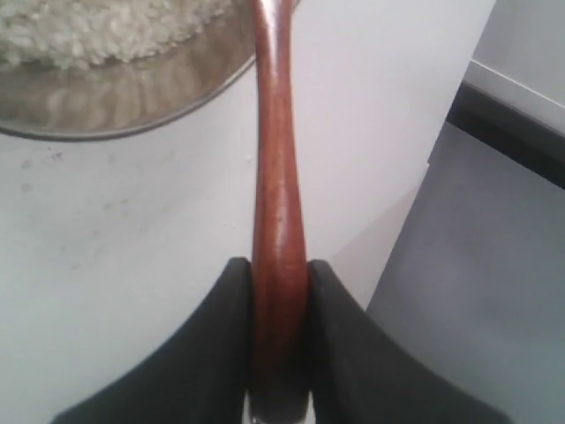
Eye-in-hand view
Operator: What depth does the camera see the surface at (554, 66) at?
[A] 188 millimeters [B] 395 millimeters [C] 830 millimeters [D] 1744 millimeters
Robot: C
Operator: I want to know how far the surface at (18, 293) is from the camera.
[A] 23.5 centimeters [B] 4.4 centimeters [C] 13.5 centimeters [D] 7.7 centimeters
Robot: A
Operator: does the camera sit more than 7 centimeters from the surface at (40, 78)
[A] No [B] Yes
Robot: B
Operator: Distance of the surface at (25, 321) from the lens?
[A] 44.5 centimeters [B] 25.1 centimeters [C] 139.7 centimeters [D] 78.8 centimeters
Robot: B
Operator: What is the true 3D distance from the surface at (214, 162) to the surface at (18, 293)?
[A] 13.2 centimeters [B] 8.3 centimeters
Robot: A
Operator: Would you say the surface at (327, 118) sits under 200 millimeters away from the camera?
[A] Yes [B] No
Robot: B
